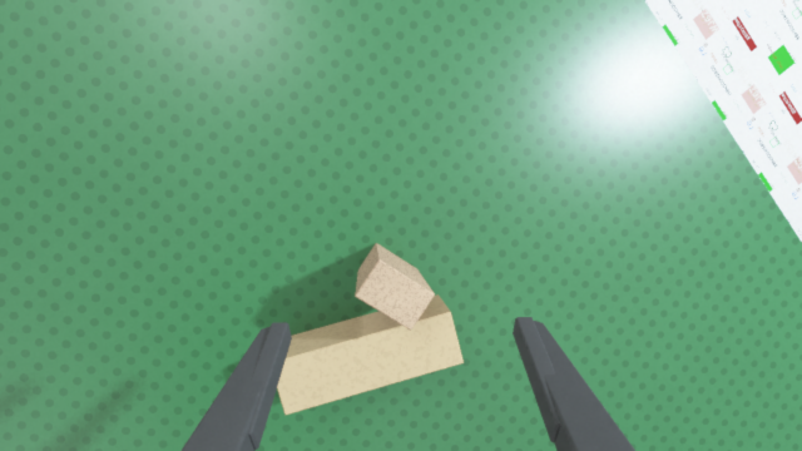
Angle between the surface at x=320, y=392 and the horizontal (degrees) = 0 deg
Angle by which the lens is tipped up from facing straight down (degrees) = 7 deg
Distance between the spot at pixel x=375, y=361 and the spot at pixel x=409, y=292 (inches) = 3 inches
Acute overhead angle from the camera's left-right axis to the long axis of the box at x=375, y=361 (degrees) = 14 deg
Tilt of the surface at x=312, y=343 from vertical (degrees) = 0 deg
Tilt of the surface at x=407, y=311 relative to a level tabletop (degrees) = 0 deg
